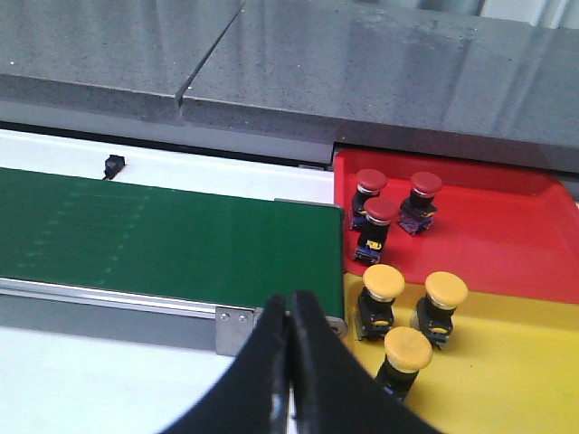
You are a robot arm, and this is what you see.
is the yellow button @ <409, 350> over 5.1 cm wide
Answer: no
